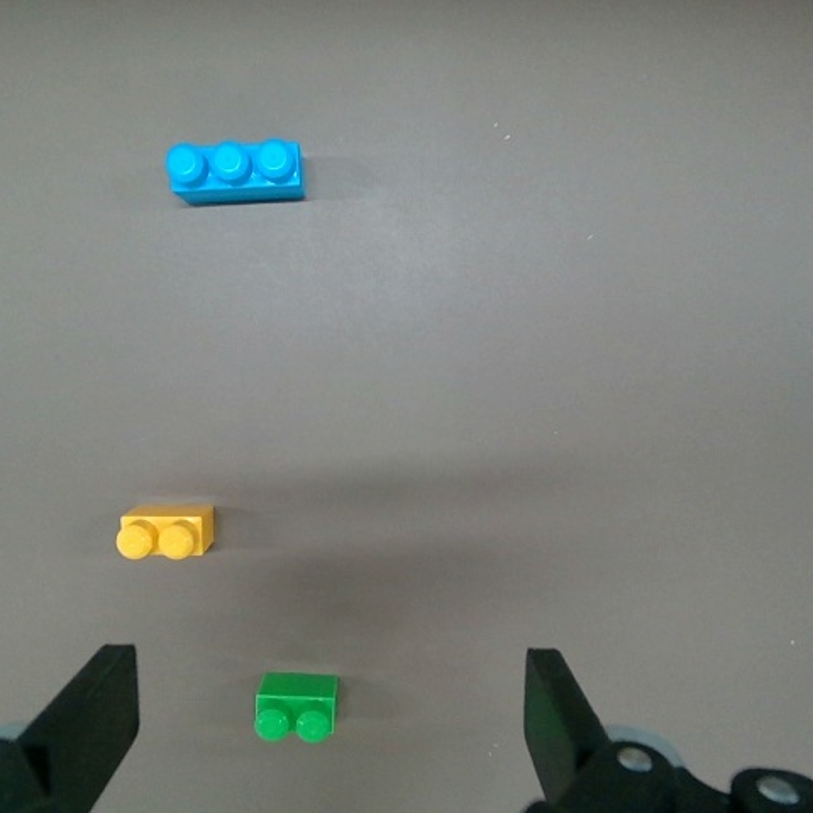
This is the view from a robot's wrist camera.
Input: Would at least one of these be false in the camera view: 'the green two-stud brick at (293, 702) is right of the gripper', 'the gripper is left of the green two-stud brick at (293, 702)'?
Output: yes
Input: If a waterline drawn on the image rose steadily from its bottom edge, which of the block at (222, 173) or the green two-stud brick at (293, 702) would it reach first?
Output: the green two-stud brick
